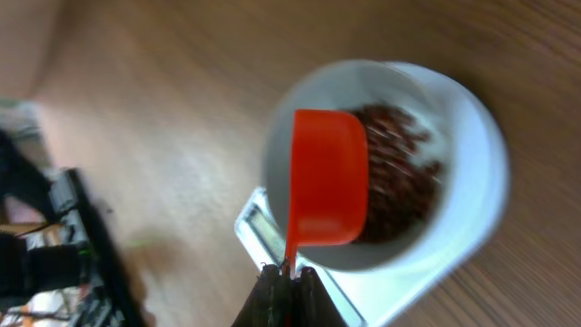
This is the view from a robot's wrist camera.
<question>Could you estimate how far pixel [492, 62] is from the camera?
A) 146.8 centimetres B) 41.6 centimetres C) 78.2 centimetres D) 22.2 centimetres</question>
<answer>D</answer>
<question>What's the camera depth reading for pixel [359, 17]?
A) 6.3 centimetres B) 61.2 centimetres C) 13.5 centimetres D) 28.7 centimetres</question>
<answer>D</answer>
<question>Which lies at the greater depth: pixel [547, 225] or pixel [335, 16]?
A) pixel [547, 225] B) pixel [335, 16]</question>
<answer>B</answer>
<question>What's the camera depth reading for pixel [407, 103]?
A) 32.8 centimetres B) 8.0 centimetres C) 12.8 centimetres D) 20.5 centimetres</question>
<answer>D</answer>
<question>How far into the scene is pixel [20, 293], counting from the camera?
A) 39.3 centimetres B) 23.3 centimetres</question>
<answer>A</answer>
